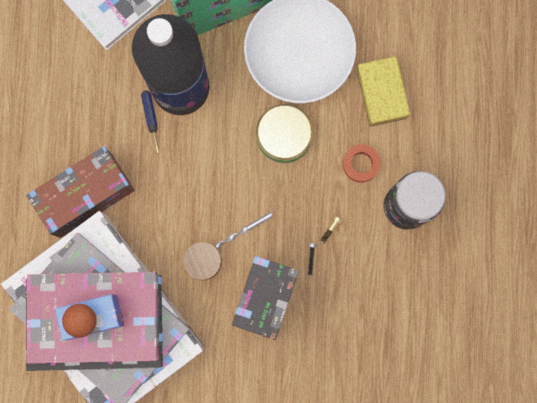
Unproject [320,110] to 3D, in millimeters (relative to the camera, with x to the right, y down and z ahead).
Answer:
(79, -138, 1544)

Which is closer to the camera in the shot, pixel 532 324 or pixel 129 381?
pixel 129 381

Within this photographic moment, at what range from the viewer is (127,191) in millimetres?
1499

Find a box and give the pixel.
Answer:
[265, 298]

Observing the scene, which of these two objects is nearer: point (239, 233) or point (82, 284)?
point (82, 284)

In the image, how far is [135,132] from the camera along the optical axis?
154.0 centimetres

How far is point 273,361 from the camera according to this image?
4.934 ft

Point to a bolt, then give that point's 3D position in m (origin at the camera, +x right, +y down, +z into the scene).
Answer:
[331,228], at (0.094, 0.040, 1.511)

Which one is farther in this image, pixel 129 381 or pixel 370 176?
pixel 370 176

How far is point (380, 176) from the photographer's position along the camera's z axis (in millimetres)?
1534

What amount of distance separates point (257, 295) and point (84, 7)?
1.733ft

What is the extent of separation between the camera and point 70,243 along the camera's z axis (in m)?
1.419

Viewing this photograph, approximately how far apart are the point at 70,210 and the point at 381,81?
0.491m

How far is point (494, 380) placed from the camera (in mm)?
1502

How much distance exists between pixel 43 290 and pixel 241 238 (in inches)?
12.33

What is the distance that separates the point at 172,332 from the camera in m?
1.406

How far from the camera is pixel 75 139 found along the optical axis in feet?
5.047

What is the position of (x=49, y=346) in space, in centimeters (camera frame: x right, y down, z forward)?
(-29.0, 19.2, 135.2)

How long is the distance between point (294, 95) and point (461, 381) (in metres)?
0.490
